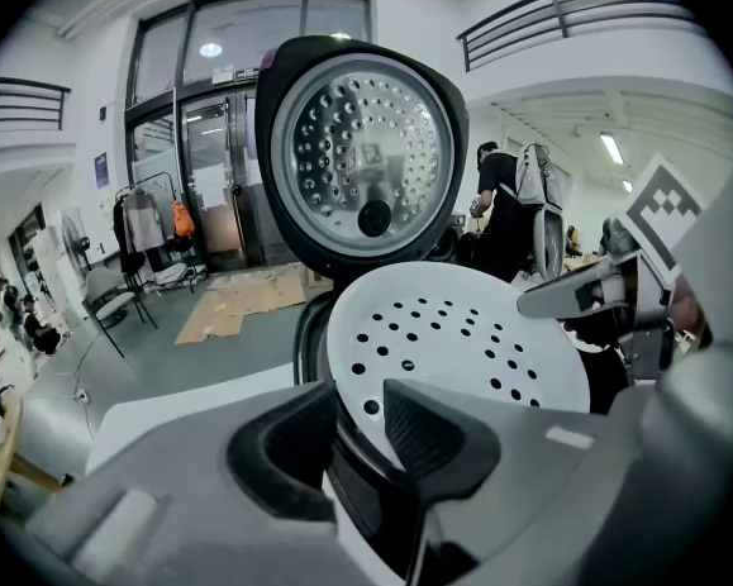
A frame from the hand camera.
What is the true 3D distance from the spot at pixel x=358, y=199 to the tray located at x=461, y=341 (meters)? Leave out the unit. 0.182
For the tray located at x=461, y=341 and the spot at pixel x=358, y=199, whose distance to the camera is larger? spot at pixel x=358, y=199
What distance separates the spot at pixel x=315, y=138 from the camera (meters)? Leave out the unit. 0.149
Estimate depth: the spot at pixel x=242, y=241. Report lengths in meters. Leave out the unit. 2.295
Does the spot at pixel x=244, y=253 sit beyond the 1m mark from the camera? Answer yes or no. yes
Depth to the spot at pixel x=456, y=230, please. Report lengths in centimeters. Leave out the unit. 192.8
